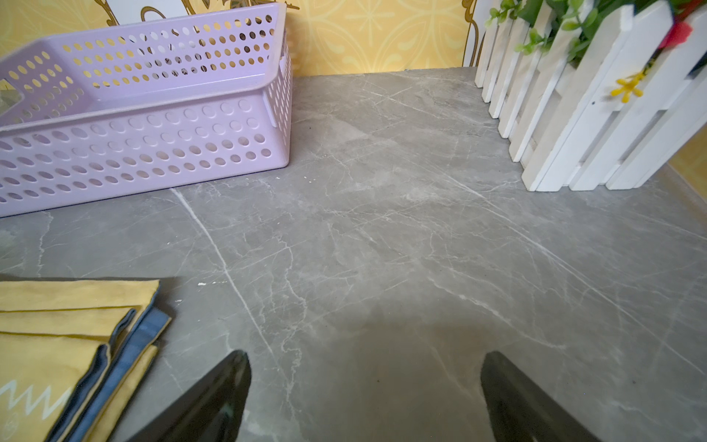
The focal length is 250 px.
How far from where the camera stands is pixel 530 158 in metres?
0.230

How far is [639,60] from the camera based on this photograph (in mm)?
142

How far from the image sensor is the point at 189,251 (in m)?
0.212

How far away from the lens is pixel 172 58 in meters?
0.373

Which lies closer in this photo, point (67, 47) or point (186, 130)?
point (186, 130)

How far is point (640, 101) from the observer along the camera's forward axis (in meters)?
0.155

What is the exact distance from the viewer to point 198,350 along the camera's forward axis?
0.538 ft

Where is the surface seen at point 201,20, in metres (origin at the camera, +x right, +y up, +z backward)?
(-0.226, 0.266, -0.352)

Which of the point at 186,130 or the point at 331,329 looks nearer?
the point at 331,329

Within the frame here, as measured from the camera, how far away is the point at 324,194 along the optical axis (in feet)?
0.796

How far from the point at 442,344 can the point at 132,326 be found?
0.627 ft

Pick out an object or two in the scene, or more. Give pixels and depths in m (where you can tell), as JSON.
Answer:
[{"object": "lilac basket", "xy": [134, 153], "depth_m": 0.223}, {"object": "white zigzag", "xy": [12, 385]}]

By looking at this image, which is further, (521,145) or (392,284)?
(521,145)

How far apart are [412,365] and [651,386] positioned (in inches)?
5.06

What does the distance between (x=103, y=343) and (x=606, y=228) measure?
1.158 ft

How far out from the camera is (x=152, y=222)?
0.234 m

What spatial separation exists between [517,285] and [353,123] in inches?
9.49

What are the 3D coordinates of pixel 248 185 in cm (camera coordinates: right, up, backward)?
(-11.6, 3.5, -25.7)
